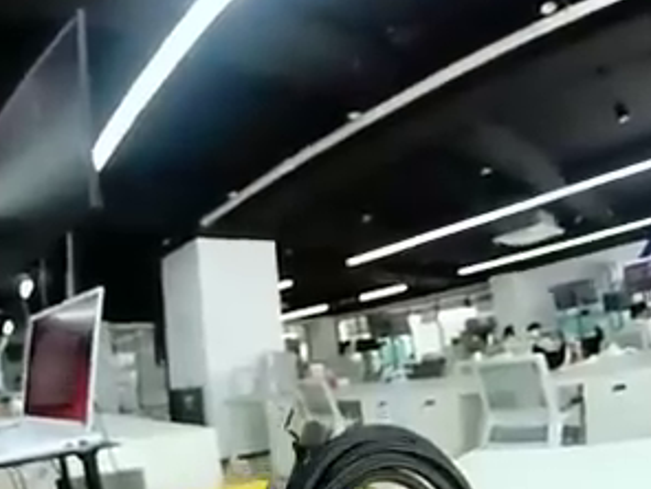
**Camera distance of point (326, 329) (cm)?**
About 503.8cm from the camera.

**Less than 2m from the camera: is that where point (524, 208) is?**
nope

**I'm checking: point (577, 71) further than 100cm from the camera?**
yep

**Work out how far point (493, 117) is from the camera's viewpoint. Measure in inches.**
About 133.7in from the camera.

